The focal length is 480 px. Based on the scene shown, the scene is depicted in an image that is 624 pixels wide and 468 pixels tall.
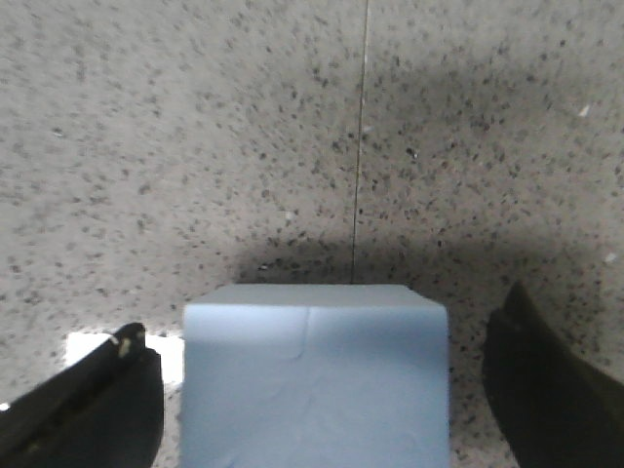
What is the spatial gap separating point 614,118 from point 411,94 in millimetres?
71

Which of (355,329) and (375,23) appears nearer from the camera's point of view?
(355,329)

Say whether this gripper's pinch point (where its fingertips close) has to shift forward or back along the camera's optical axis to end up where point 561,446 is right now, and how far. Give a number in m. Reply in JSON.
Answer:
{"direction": "back", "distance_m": 0.033}

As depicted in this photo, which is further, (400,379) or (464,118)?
(464,118)

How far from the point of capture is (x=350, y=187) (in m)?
0.17

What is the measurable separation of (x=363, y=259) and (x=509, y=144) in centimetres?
6.6

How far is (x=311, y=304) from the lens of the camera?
115 mm

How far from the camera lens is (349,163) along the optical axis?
0.561 feet

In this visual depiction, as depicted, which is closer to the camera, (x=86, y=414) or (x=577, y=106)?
(x=86, y=414)

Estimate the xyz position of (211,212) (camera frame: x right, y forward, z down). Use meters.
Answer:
(-0.035, 0.171, -0.004)

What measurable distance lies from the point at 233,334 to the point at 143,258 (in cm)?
7.3

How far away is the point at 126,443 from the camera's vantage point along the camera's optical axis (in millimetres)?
100

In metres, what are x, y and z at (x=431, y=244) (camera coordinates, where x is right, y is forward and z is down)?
(0.043, 0.169, 0.008)

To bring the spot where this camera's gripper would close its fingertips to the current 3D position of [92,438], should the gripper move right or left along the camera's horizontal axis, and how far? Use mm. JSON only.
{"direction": "left", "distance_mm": 41}

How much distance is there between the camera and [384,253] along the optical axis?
169mm

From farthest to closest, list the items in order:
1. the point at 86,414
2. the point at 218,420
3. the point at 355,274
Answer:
the point at 355,274 > the point at 218,420 > the point at 86,414

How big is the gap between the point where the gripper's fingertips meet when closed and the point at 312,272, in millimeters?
54

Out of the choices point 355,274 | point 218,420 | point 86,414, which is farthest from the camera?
point 355,274

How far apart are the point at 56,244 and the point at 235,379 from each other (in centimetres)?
9.9

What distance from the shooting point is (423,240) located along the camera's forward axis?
0.554ft

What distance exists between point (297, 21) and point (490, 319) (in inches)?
4.84

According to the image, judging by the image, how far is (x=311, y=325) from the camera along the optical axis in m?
0.11

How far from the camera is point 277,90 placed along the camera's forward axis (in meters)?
0.17

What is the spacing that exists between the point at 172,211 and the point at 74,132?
4.5cm

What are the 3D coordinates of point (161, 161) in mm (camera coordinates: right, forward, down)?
(-53, 172, -22)

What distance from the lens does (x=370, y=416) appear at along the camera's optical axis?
0.11 m

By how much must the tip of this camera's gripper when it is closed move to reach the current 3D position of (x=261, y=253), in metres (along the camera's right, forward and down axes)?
(-0.020, 0.053, -0.021)
